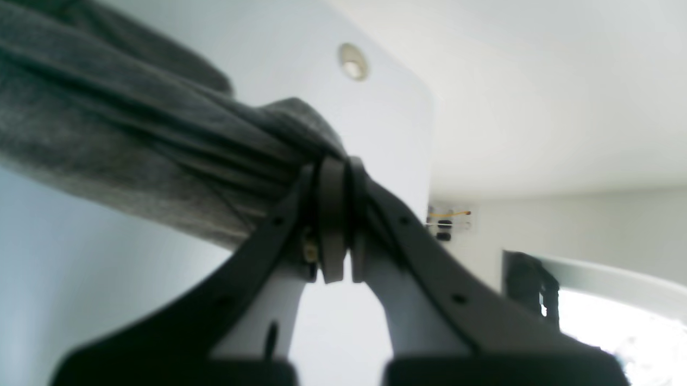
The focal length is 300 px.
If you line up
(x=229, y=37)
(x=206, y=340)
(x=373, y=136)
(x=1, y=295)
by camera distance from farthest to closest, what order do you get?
(x=373, y=136) → (x=229, y=37) → (x=1, y=295) → (x=206, y=340)

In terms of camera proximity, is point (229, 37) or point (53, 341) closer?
point (53, 341)

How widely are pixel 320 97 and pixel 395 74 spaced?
181mm

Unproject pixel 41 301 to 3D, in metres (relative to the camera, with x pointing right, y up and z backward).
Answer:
(-0.257, -0.092, -0.248)

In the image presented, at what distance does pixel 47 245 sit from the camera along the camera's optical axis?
0.252 metres

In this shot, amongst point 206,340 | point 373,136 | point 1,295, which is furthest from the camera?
point 373,136

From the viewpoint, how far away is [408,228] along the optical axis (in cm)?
8.1

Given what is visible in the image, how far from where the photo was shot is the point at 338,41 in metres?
0.450

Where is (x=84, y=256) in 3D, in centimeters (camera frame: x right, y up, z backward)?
(-23.4, -5.8, -26.7)

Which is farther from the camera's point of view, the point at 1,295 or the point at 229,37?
the point at 229,37

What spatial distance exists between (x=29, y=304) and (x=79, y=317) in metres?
0.037

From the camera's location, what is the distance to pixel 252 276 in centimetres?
6.5

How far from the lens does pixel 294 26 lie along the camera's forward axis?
0.402 m

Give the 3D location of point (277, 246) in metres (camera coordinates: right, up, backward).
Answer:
(-0.016, -0.013, -0.075)

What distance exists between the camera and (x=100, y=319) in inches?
10.65

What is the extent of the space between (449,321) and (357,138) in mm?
423

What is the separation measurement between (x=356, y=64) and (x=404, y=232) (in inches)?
17.53

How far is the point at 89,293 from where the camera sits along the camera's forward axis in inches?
10.51

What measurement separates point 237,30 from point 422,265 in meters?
0.382

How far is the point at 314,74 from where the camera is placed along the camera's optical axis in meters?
0.418

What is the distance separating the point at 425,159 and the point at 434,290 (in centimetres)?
53.5

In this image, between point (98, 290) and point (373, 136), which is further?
point (373, 136)

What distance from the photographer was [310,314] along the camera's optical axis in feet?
1.275
